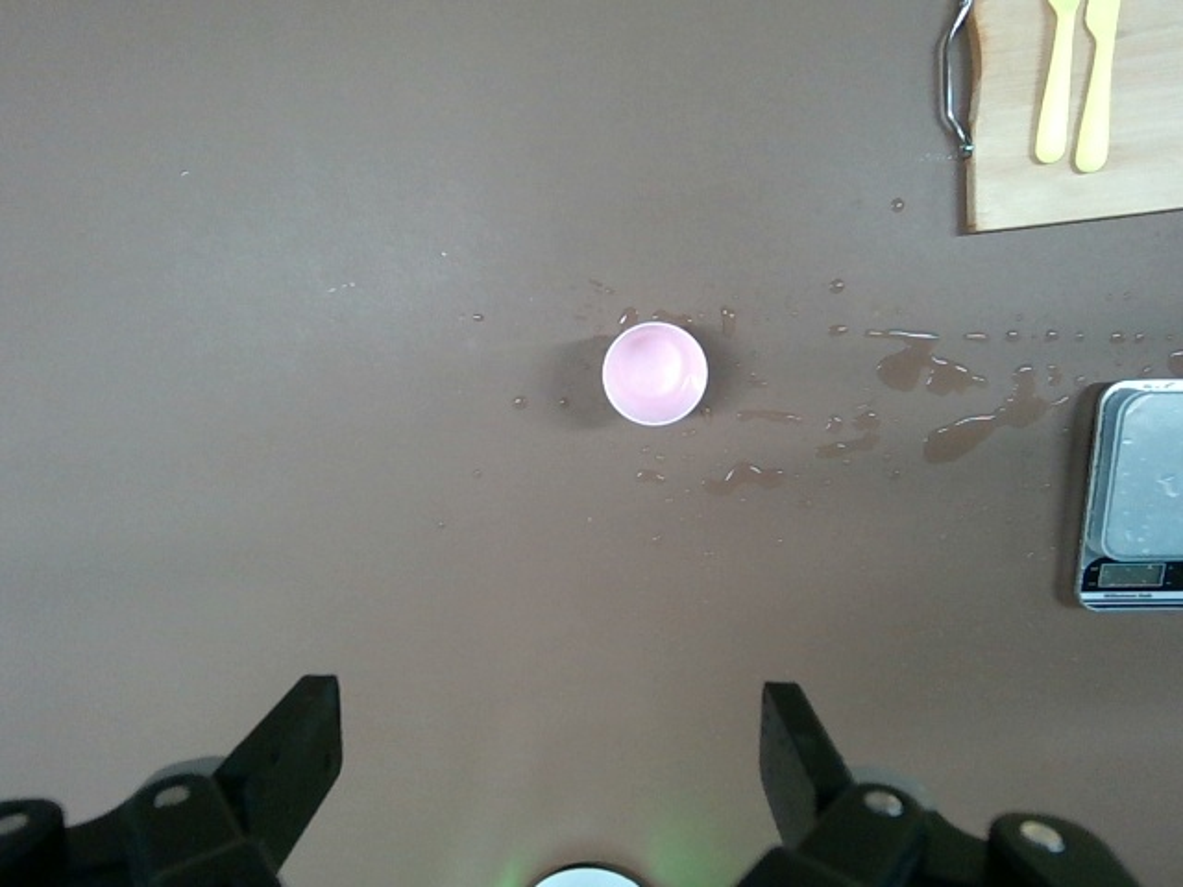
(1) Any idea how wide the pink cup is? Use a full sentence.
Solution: A gripper closing on the pink cup needs an opening of about 8.1 centimetres.
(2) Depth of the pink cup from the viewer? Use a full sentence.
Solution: Along the camera's viewing axis, the pink cup is 57.5 centimetres out.
